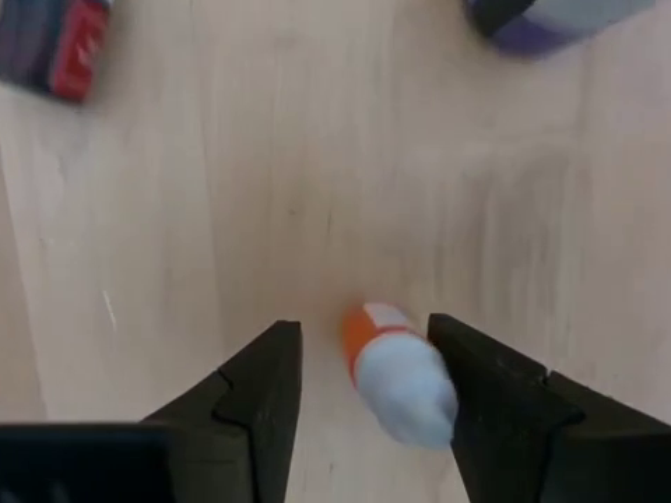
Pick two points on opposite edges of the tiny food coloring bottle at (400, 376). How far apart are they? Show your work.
Actual size ≈ 1.6 cm
Edges: (365, 401), (437, 350)
Size in pixels = sqrt((437 - 365)^2 + (401 - 350)^2) = 88 px
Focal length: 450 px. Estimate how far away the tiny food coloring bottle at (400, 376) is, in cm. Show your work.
Distance from the camera = focal length * actual size / size in pixels = 450 * 1.6 / 88 = 8.2 cm
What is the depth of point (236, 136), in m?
0.100
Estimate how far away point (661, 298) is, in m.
0.112
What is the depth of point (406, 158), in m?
0.103
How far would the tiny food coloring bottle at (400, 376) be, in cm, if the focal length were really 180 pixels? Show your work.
Distance from the camera = focal length * actual size / size in pixels = 180 * 1.6 / 88 = 3.3 cm
